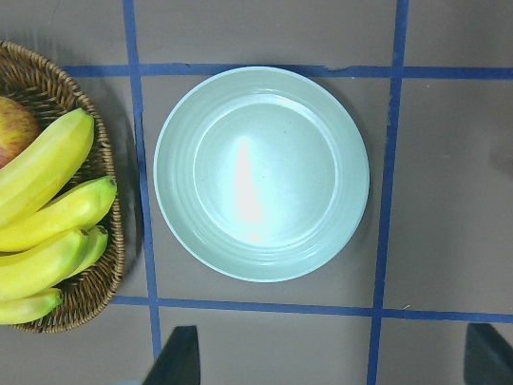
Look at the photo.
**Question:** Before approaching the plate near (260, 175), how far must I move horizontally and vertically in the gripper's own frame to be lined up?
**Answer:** It's 5.4cm to the left and 3.1cm up in the gripper's frame.

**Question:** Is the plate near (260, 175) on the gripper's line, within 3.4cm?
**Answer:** no

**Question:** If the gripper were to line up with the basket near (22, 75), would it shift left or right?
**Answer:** Going by the photo, left.

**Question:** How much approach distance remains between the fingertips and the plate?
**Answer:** Roughly 27.3cm ahead of the tips.

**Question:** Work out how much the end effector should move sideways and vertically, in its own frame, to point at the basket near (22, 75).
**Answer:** Shift 26.9cm to the left and 12.2cm up.

